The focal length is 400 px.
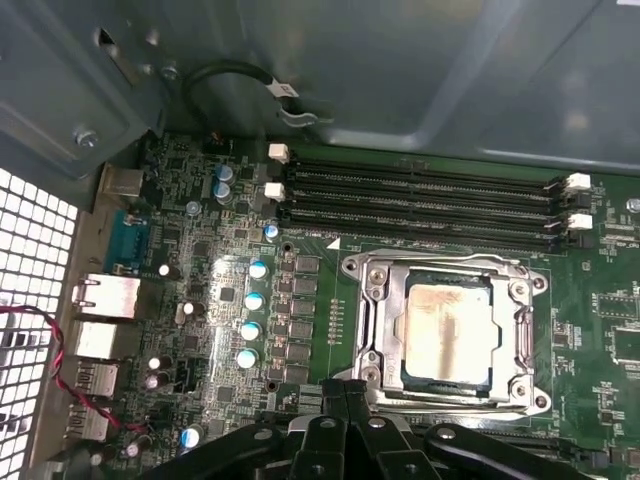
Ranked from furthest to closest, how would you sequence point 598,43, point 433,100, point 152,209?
point 152,209 → point 433,100 → point 598,43

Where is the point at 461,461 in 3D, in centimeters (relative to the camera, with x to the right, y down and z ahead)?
(3.6, 5.4, 9.8)

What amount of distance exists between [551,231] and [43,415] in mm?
237

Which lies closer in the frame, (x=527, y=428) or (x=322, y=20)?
(x=322, y=20)

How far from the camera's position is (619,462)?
0.181 meters

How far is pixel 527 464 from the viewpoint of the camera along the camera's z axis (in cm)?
9.0

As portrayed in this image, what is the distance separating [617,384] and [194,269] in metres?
0.212

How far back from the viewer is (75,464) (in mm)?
164

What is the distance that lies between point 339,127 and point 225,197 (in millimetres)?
67

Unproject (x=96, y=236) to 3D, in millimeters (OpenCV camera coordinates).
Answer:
(-98, -4, 174)

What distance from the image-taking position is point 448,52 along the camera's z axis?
14.0 centimetres

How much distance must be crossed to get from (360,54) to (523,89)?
0.065 meters

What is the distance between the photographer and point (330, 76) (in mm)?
162

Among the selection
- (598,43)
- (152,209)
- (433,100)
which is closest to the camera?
(598,43)

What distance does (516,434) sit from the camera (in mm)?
181

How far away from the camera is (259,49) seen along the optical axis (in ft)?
0.487

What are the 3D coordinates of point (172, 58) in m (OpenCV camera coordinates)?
(-0.056, -0.072, 0.152)

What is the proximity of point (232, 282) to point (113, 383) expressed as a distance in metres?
0.067

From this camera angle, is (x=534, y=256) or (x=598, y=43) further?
(x=534, y=256)

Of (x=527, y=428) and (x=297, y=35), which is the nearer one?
(x=297, y=35)

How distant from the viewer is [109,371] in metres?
0.170

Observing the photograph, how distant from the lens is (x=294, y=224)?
19.9cm

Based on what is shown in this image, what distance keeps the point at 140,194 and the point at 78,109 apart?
0.184 ft
